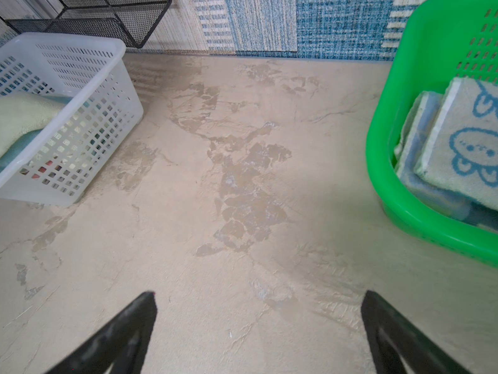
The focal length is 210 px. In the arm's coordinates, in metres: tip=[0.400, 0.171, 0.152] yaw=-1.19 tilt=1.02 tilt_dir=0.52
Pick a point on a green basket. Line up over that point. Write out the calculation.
Green basket: at (418, 49)
Where the gripper would land: (286, 315)
Error right in the picture ~ 0.153 m
Error up in the picture ~ 0.207 m
Picture right, in the arm's axes = (cos(yaw), sin(yaw)) = (cos(-1.19), sin(-1.19)) = (0.372, -0.928)
Picture up, in the arm's axes = (-sin(yaw), cos(yaw)) = (0.928, 0.372)
Move = error right * picture right + error up * picture up = 0.153 * (0.372, -0.928) + 0.207 * (0.928, 0.372) = (0.249, -0.065) m
New position = tip + move = (0.400, 0.171) + (0.249, -0.065) = (0.649, 0.106) m
Length of the move = sqrt(0.249**2 + (-0.065)**2) = 0.257 m
Lined up to begin with (within 0.02 m)? 0.257 >= 0.02, so no
